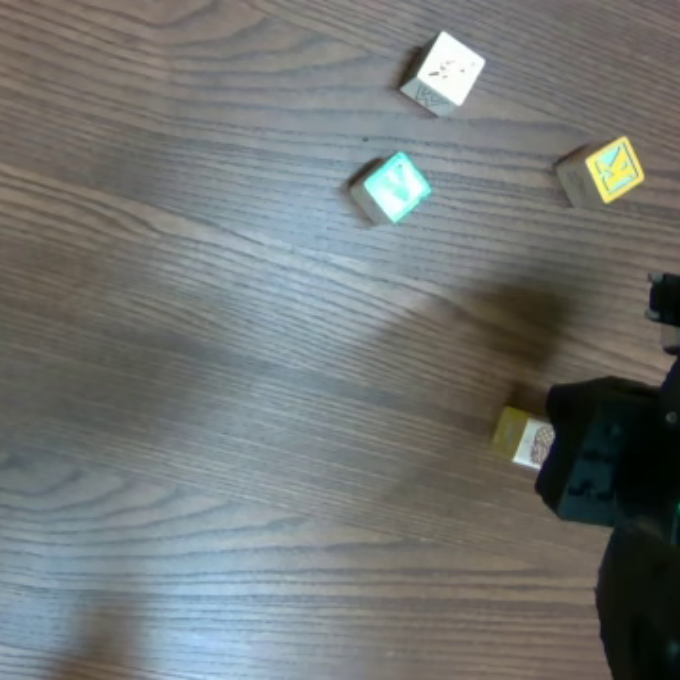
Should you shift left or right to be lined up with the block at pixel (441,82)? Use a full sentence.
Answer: Measured against the claw, the block at pixel (441,82) lies right.
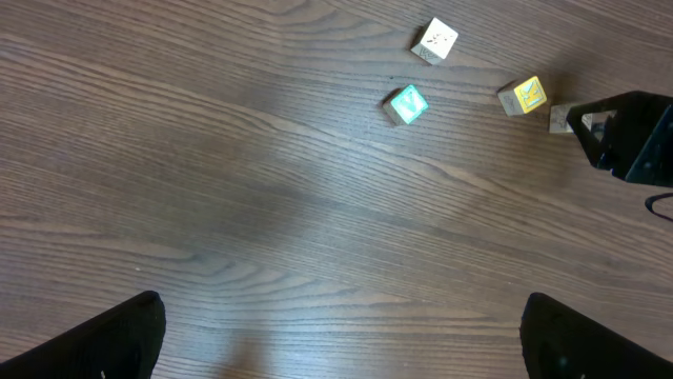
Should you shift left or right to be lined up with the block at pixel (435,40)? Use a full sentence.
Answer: Measured against the claw, the block at pixel (435,40) lies right.
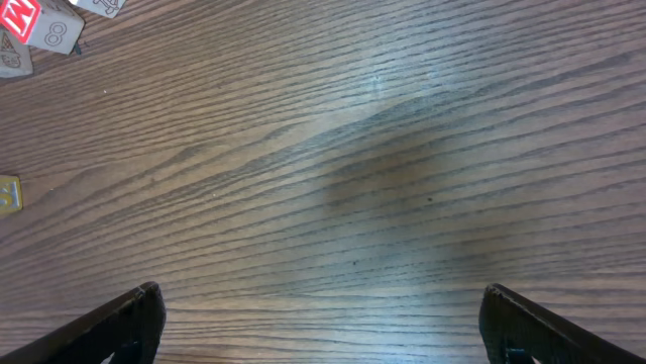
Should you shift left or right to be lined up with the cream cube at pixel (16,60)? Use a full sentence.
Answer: Measured against the claw, the cream cube at pixel (16,60) lies left.
